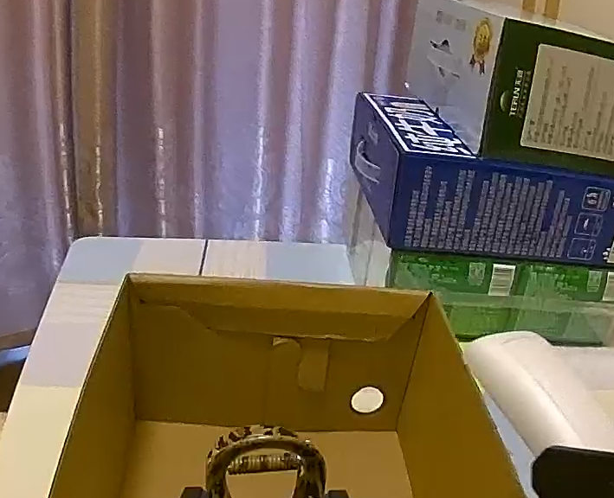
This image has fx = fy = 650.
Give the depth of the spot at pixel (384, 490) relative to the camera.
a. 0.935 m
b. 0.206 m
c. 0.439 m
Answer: c
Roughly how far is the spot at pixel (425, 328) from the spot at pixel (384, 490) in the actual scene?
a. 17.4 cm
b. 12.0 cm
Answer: b
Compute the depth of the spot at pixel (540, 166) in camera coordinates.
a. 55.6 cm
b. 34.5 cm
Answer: a
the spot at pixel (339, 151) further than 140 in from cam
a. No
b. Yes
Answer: a
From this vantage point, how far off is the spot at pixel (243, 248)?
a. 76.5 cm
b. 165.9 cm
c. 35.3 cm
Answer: a
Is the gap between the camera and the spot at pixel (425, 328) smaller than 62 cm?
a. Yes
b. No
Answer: a
